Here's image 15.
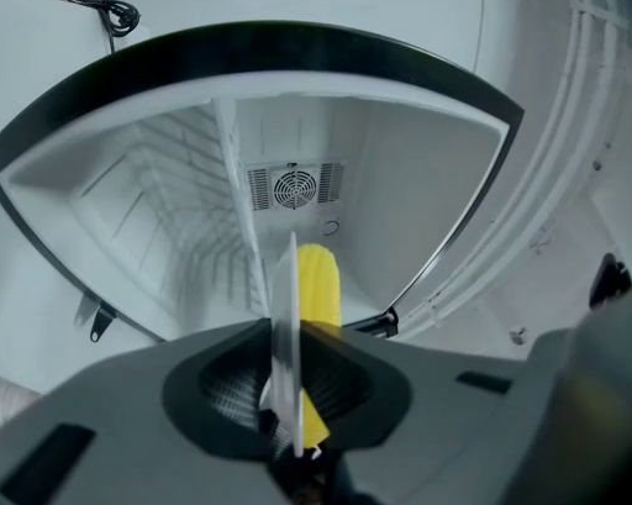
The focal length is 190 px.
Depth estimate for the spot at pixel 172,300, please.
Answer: 26.7cm.
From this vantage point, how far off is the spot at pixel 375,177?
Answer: 30.3cm.
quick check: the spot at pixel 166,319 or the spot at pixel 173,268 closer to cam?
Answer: The spot at pixel 166,319.
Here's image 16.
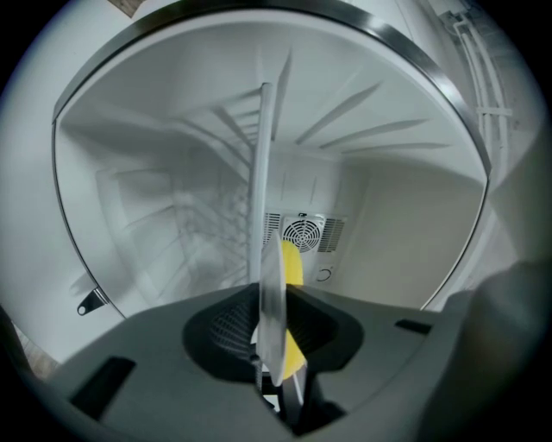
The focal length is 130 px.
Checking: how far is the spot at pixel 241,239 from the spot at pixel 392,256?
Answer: 29.2cm.
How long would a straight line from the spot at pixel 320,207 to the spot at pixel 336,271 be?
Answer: 19.3cm.
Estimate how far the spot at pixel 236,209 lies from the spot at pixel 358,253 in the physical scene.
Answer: 27.9cm.
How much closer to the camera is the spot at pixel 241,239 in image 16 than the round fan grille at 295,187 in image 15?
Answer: 4.6cm.
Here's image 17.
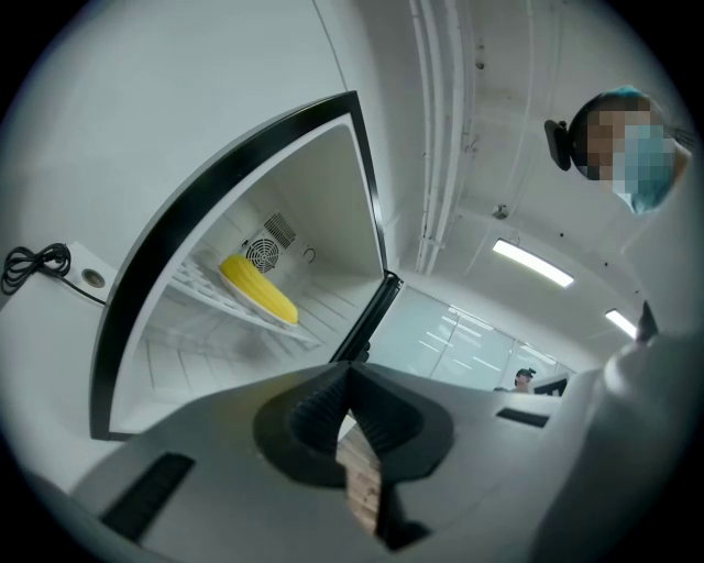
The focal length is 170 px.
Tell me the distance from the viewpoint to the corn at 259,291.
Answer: 23.3cm.
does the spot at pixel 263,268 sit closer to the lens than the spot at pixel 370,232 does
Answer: No.
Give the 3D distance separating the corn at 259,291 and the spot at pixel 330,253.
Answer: 26.4cm.
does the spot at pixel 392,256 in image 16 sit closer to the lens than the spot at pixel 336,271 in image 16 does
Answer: Yes.
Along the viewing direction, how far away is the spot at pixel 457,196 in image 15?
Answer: 18.0cm.
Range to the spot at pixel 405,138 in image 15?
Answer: 21.8cm.
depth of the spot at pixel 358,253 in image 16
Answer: 25.8cm.
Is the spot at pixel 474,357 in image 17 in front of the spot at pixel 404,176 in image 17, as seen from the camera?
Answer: No.
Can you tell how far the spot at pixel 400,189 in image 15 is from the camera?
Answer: 25.9cm.
